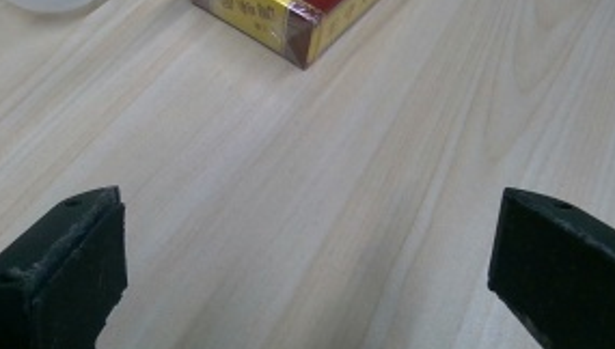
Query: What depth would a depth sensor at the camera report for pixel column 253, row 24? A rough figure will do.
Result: Close to 180 mm.
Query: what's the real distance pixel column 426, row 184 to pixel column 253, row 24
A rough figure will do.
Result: It comes to 88 mm.
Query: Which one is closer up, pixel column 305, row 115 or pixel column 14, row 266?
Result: Closer: pixel column 14, row 266
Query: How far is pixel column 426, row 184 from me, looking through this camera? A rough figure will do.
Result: Looks like 162 mm.
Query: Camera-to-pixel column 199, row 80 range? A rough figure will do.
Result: Maybe 172 mm.
